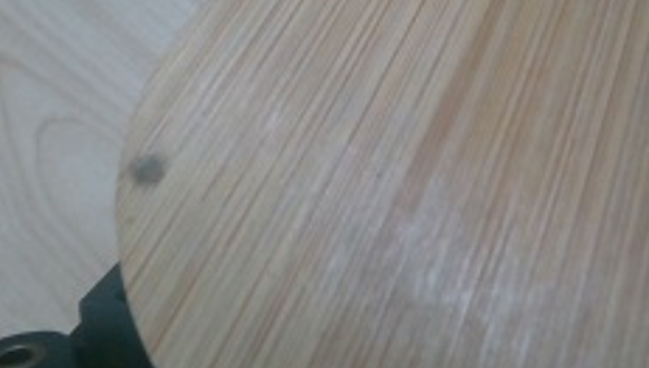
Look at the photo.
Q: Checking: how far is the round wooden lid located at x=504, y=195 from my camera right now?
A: About 6.6 cm from the camera.
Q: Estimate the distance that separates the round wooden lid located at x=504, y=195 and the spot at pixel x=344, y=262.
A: Roughly 1.9 cm in a straight line.
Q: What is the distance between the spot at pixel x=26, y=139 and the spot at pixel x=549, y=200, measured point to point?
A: Looks like 15.2 cm.
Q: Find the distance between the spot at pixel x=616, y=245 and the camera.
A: Depth: 6.2 cm.
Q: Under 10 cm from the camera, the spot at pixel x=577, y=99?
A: yes
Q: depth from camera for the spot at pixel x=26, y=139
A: The camera is 17.5 cm from the spot at pixel x=26, y=139.
